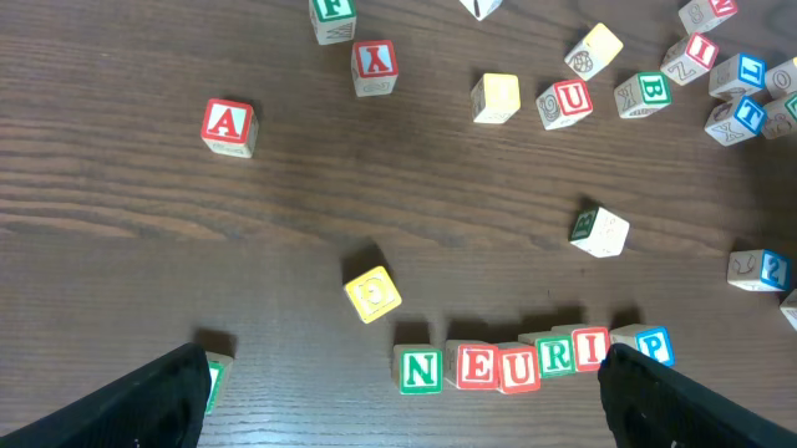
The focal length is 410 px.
Query: If a waterline drawn on the image rose steadily from its bottom edge, which of the yellow block at (602, 41) or the yellow-sided cube at (371, 291) would it reach first?
Result: the yellow-sided cube
Query: Which direction, left or right, should a viewer glance to move from the yellow block at (602, 41) over to the yellow-sided cube at (371, 291) in this picture?
Result: left
Query: If the yellow block at (602, 41) and the yellow-sided cube at (371, 291) traded places, would the yellow-sided cube at (371, 291) then be on the right or left of the yellow block at (602, 41) in the photo?
Result: right
Query: Pushing it toward the image centre, which direction does the blue-lettered cube at (760, 268) go: left or right?
Result: left
Query: Which way must the camera pan, right or left, for the blue-lettered cube at (760, 268) to arrive at the middle of the frame?
Result: right
Query: If the photo were read like a map with north at the top, which of the blue-lettered cube at (760, 268) or the yellow block at (602, 41) would be further north?
Result: the yellow block
